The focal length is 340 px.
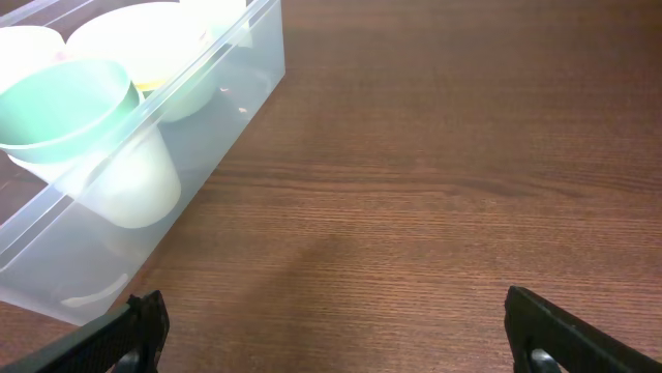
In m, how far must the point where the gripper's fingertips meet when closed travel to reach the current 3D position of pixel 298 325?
0.124

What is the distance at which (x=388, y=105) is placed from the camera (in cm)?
33.7

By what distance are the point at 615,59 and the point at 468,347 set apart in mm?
380

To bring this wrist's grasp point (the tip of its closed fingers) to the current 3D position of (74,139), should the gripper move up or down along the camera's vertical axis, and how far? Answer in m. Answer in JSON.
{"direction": "up", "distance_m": 0.059}

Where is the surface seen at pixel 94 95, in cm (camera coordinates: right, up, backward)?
(-15.1, 5.8, -21.5)

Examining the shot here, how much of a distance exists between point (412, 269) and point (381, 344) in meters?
0.053

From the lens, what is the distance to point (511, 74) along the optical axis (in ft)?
1.191

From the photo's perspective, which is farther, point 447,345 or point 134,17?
point 134,17

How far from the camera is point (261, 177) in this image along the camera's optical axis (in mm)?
284

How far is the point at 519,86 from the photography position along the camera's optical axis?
0.348 meters

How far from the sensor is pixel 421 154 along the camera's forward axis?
0.293 m

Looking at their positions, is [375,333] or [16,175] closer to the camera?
[375,333]

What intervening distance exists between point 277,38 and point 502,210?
0.834 ft

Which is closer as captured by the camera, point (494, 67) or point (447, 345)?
point (447, 345)

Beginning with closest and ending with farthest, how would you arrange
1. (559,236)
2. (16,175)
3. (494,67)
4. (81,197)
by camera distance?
(81,197)
(559,236)
(16,175)
(494,67)

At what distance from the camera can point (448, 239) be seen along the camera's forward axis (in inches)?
9.42

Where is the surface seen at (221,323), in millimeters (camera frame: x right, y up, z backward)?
(-66, -87, -209)

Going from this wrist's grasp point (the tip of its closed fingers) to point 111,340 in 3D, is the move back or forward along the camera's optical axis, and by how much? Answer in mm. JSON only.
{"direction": "back", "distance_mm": 23}

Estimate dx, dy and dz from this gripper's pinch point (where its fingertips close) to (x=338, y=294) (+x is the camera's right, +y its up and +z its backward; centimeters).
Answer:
(0.7, -3.6, -12.3)

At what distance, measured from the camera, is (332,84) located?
364mm

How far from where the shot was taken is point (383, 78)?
368mm

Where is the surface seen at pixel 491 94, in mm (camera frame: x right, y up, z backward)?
(167, 92, -341)

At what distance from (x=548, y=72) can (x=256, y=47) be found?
12.28 inches

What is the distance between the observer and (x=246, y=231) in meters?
0.251

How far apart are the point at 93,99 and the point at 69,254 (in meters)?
0.102

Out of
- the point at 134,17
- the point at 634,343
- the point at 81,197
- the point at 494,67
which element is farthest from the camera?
the point at 494,67

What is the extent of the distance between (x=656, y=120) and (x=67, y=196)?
0.459 m
